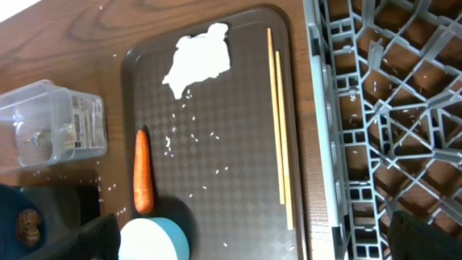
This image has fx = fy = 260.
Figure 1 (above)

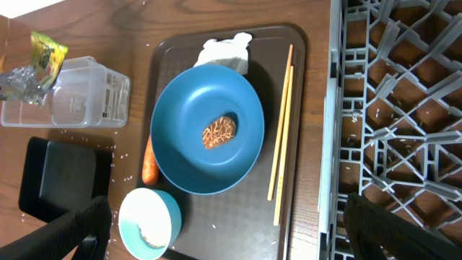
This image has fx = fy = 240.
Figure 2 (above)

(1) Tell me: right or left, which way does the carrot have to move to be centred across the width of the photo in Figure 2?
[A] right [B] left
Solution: A
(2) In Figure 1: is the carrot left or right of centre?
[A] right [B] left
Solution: B
